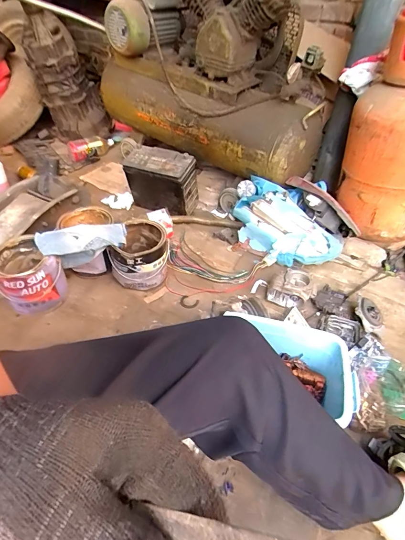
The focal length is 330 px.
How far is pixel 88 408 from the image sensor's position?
0.155 meters

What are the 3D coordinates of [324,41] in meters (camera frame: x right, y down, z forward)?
(0.452, -0.848, 1.212)

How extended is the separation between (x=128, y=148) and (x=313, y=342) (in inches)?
49.57

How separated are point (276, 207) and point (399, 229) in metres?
0.368

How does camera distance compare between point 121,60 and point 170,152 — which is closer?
point 170,152

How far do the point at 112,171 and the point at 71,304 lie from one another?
32.26 inches

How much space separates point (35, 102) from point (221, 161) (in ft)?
3.364

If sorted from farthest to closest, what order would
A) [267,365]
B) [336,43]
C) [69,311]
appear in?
[336,43] > [69,311] > [267,365]

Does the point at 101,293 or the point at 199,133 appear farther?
the point at 199,133

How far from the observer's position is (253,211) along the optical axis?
1.052 meters

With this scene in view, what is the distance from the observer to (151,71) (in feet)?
4.263

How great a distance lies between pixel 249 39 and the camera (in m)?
1.104

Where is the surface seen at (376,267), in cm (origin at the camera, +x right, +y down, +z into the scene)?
(55.0, -0.8, 103.3)

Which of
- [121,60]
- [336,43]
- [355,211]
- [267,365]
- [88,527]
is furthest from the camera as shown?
[121,60]

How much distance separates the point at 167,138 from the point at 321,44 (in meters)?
0.679

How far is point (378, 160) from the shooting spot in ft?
2.929

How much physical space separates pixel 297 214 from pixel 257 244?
0.514 feet

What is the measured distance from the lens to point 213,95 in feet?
3.906

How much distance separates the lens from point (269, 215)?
3.403 feet

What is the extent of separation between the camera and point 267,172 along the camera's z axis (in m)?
1.128

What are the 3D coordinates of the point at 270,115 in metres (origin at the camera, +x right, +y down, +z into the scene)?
(0.230, -0.524, 1.108)

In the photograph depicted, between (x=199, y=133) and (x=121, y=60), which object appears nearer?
(x=199, y=133)

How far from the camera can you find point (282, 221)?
1022 mm
